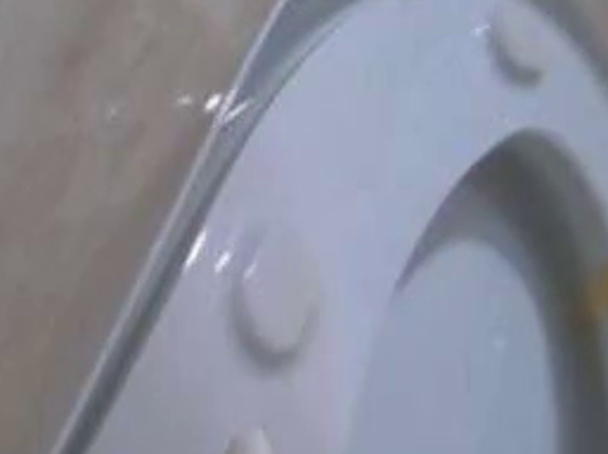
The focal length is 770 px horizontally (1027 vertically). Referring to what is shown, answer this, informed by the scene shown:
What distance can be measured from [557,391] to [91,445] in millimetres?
314

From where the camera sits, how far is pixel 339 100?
12.93 inches

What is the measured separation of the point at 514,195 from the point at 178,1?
0.303 m

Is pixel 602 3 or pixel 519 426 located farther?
pixel 602 3

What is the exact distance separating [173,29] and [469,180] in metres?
0.285

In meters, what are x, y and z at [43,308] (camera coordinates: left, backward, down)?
(0.195, -0.551, 0.045)

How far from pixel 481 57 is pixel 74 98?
308 millimetres

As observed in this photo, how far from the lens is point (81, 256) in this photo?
0.569 meters

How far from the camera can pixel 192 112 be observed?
0.628 metres

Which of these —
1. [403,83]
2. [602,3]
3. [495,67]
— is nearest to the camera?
[403,83]

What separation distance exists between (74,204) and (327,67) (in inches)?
11.92

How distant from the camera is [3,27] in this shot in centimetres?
54.7

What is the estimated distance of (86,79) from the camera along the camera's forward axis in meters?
0.578

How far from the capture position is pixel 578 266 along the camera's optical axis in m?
0.463

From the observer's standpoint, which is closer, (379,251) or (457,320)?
(379,251)

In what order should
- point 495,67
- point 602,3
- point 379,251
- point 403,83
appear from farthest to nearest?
1. point 602,3
2. point 495,67
3. point 403,83
4. point 379,251

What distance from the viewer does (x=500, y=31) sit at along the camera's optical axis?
41.9cm

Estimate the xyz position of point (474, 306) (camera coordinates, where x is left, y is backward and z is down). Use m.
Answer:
(-0.091, -0.435, 0.034)

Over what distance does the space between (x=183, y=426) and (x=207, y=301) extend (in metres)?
0.033

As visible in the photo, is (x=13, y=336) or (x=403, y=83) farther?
(x=13, y=336)

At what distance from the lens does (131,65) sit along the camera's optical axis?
1.965 feet

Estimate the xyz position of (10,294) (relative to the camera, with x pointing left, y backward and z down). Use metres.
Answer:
(0.216, -0.538, 0.036)

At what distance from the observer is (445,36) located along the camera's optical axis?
395 mm
